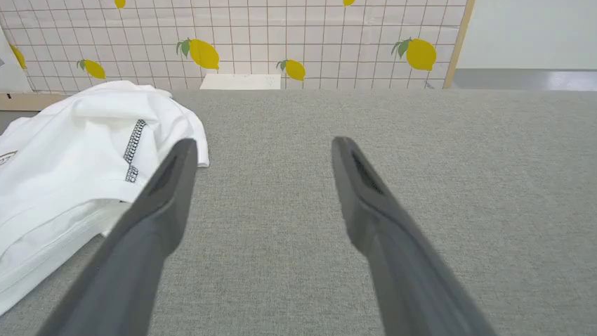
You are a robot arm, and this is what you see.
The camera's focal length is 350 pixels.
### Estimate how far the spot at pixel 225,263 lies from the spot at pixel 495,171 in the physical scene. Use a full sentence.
The Euclidean distance from the spot at pixel 495,171 to the spot at pixel 225,263 measures 24.3 centimeters.

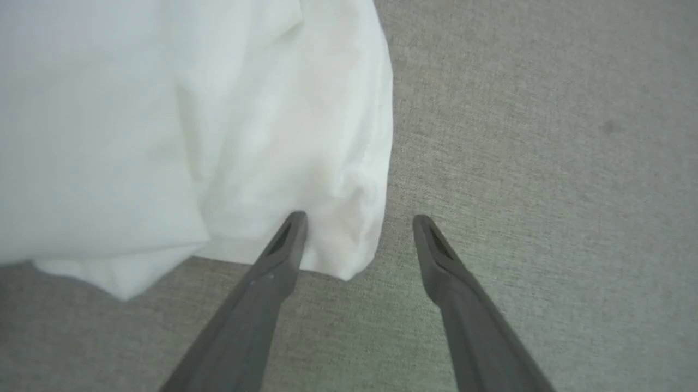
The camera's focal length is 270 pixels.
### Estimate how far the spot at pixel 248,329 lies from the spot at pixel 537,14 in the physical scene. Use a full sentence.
The Euclidean distance from the spot at pixel 537,14 to the spot at pixel 248,329 measures 20.0 centimeters.

